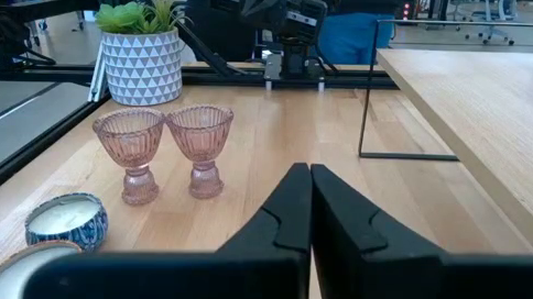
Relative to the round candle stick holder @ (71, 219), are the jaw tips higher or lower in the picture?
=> Higher.
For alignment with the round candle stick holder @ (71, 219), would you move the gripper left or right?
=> Left.
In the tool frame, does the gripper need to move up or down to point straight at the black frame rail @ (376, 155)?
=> Down.
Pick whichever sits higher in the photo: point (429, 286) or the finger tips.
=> The finger tips.
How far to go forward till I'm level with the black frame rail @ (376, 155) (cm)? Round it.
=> 34 cm.
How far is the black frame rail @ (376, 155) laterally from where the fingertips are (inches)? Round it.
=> Right by 5 in.
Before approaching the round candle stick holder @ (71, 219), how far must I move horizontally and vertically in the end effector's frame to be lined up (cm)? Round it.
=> Left by 19 cm, down by 13 cm.
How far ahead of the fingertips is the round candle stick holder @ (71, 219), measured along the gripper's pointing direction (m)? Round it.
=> 0.16 m.
